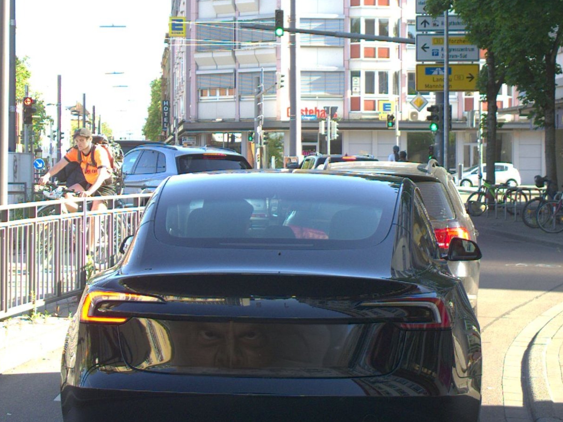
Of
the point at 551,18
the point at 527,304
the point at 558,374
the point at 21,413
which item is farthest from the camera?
the point at 551,18

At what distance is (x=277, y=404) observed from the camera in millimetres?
6416

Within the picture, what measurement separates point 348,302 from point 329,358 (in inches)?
9.2

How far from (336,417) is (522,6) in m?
23.2

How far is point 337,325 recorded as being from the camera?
253 inches

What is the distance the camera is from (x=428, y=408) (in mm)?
6330

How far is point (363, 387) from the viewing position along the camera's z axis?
20.9 feet

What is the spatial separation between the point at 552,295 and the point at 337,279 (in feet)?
37.7

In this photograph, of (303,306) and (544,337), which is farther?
(544,337)

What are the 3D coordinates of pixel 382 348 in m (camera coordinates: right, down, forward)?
(0.40, 0.54, 6.33)

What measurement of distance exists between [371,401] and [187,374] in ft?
2.43

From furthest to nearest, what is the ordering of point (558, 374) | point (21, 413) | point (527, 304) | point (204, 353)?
1. point (527, 304)
2. point (558, 374)
3. point (21, 413)
4. point (204, 353)

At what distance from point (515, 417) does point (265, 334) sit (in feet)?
11.4

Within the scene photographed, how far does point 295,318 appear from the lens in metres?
6.36

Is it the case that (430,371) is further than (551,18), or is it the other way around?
(551,18)

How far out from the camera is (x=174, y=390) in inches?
251

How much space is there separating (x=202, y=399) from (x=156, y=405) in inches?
7.3

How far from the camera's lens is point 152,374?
252 inches

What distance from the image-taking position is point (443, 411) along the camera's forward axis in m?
6.48

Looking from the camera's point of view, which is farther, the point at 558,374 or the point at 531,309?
the point at 531,309

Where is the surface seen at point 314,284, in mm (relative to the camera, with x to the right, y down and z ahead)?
(133, 291, 6415)

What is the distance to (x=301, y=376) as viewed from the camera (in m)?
6.36

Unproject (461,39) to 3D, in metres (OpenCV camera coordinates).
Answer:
(5.46, -5.20, 48.86)
